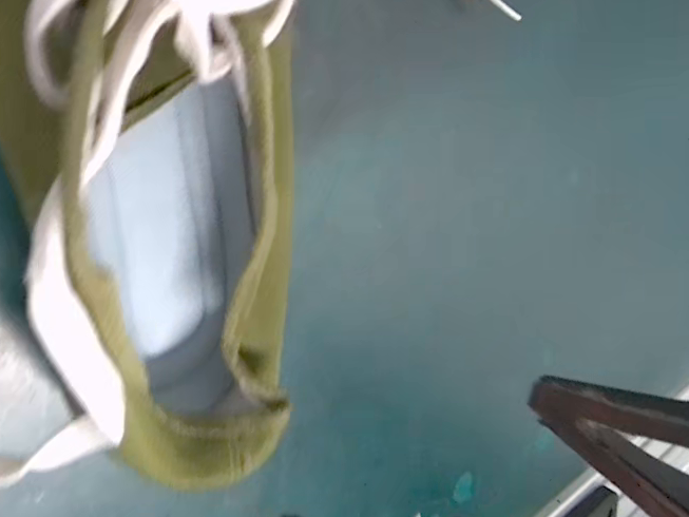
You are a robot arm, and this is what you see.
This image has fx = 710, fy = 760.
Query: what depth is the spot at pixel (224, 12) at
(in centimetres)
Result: 12.8 centimetres
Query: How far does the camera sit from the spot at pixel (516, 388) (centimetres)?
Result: 45.1 centimetres
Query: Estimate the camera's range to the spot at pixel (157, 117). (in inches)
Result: 8.5 inches
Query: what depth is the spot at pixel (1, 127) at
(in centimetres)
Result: 14.6 centimetres
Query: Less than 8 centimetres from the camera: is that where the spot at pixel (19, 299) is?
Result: No
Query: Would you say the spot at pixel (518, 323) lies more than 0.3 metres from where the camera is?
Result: Yes
